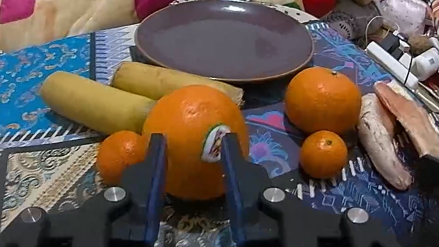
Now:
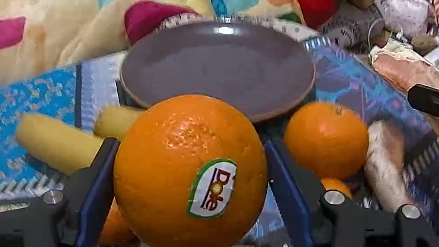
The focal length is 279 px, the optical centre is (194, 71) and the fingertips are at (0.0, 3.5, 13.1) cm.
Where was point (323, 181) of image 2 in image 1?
[321, 131]
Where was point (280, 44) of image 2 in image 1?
[282, 22]
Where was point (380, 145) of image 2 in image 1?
[373, 110]
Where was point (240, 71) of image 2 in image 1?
[245, 42]
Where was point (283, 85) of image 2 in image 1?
[284, 55]
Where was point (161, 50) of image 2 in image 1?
[173, 22]
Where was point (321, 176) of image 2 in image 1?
[317, 131]
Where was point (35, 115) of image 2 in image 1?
[52, 73]
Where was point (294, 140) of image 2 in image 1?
[292, 97]
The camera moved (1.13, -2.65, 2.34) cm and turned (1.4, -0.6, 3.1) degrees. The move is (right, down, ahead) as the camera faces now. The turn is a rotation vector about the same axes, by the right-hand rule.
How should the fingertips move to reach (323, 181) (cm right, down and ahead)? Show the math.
Same point in image 1: (321, 131)
Lens distortion: too large to triangulate
Depth ≈ 14.5 cm
Right of the camera ≈ 7.7 cm
Down from the camera ≈ 6.6 cm
From the fingertips = (right, down, depth) − fingertips = (7.7, 6.6, 14.5) − (0.0, 3.5, 13.1) = (7.7, 3.1, 1.4) cm
Would the fingertips close on that exact spot? no
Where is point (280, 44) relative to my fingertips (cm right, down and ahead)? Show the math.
Same point in image 1: (282, 22)
Lens distortion: small
With the camera's turn undone = (282, 22) rotated by (-1.4, 0.6, -3.1) degrees = (282, 24)
Disparity in y = 24 − 44 = -20 px
Pixels from centre = 24 − 71 = -47 px
Depth = (focal length × move down − pixels from centre × move ahead) ÷ disparity = (279 × (-2.65) − (-47) × 2.34) ÷ (-20) = (-739.35 − (-109.98)) ÷ (-20) = -629.37 ÷ (-20) = 31.5 cm
Right of the camera ≈ 9.9 cm
Down from the camera ≈ -3.1 cm
From the fingertips = (right, down, depth) − fingertips = (9.9, -3.1, 31.5) − (0.0, 3.5, 13.1) = (9.9, -6.6, 18.4) cm
Would the fingertips close on that exact spot? no
